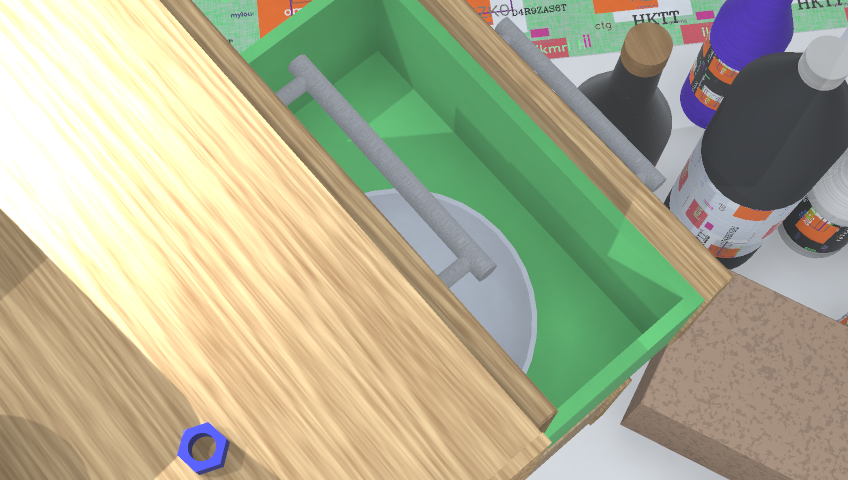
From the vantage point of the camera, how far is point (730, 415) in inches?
34.50

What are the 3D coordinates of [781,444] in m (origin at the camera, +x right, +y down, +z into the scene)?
(0.261, 0.149, 0.870)

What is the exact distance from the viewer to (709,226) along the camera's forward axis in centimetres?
92.5

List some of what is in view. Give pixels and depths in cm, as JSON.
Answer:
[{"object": "bottle", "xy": [764, 148], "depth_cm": 78.7}]

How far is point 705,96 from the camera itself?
3.297 feet

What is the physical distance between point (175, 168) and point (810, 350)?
0.581m

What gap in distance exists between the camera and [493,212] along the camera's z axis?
742mm

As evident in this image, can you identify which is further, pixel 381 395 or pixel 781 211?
pixel 781 211

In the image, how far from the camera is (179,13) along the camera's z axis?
0.504 metres

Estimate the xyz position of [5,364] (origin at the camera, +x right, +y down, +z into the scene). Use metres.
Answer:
(-0.158, 0.047, 0.449)

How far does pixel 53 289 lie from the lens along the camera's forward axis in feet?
1.504

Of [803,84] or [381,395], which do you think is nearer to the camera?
[381,395]

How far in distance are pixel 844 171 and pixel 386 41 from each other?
0.388m

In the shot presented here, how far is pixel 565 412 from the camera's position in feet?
1.987

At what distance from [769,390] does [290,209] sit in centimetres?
53.0

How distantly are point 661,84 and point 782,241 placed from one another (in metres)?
0.175

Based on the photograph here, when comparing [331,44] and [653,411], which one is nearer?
[331,44]

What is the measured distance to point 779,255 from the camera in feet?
3.336
